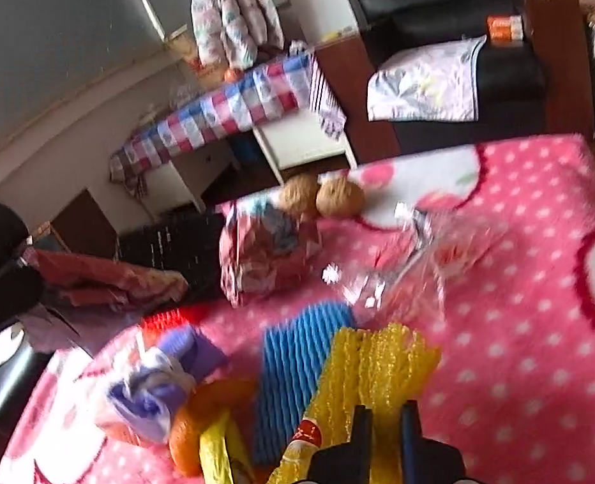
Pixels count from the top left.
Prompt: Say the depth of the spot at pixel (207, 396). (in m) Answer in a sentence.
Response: The spot at pixel (207, 396) appears at a camera distance of 0.185 metres.

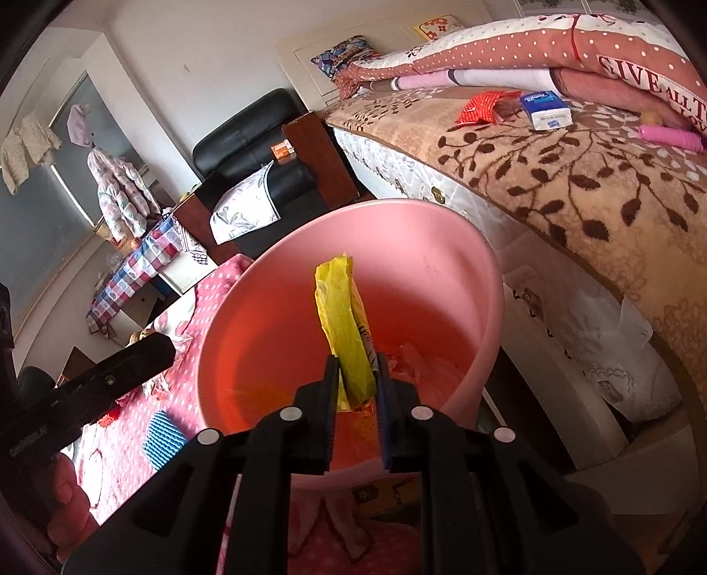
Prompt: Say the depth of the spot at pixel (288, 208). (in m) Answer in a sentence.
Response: The spot at pixel (288, 208) appears at a camera distance of 1.325 metres.

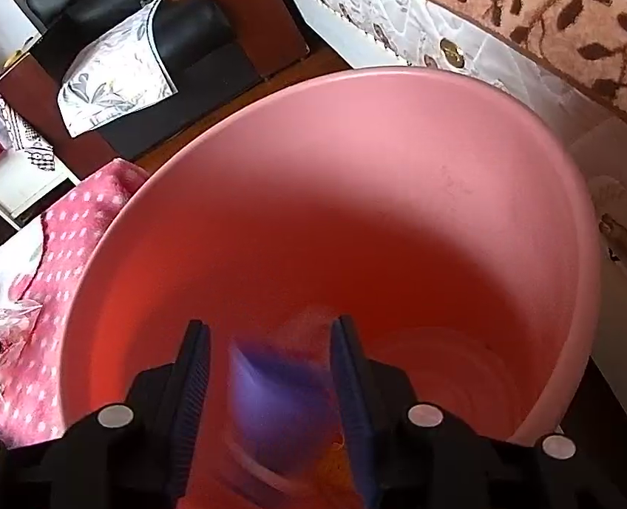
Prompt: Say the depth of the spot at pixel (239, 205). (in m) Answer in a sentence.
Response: The spot at pixel (239, 205) appears at a camera distance of 0.258 metres.

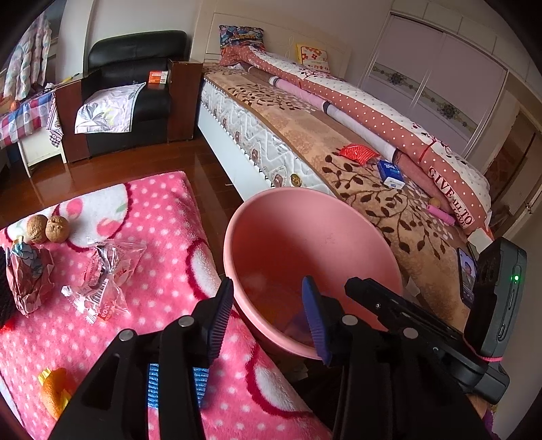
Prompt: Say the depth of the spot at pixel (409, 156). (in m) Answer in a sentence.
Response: The spot at pixel (409, 156) appears at a camera distance of 0.465 metres.

